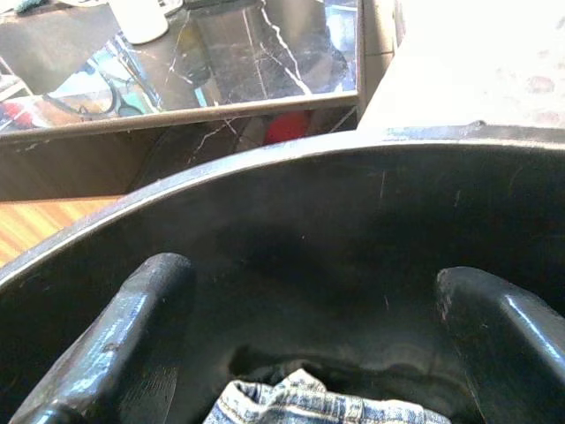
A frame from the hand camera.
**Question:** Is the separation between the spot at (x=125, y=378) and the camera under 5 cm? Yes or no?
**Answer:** no

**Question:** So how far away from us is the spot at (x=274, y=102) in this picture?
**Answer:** 28.6 cm

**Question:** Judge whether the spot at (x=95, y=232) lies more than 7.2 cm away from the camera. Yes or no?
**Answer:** yes

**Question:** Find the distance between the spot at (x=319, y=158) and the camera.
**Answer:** 13.0 cm

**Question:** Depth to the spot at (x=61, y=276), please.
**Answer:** 12.6 cm

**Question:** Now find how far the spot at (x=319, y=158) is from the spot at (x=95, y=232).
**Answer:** 8.3 cm

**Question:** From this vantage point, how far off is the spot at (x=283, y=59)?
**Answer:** 32.1 cm

